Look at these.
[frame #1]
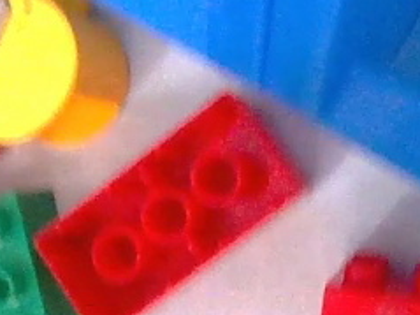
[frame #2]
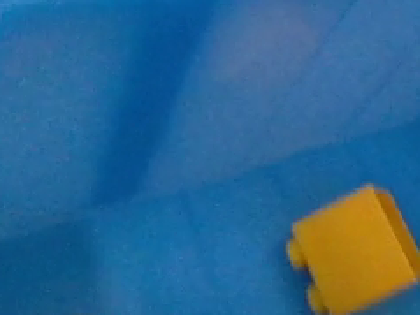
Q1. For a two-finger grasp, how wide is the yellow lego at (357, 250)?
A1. About 0.033 metres

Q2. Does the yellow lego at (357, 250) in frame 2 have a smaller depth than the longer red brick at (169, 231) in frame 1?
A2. No

